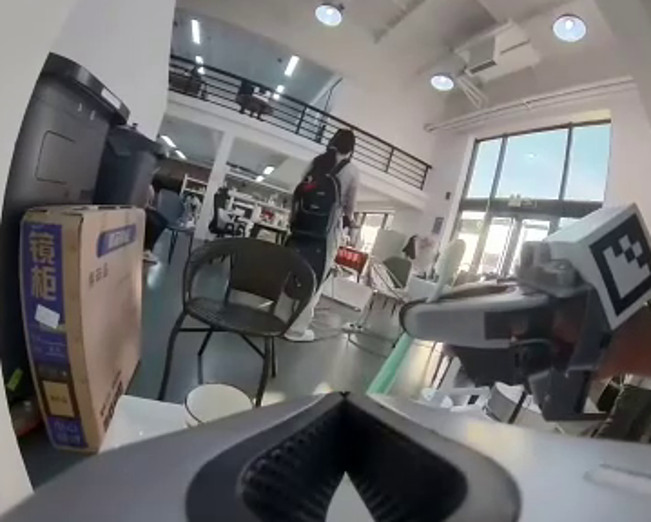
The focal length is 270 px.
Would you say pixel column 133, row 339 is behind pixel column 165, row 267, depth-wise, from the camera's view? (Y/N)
N
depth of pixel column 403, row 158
6.73m
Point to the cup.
column 216, row 399
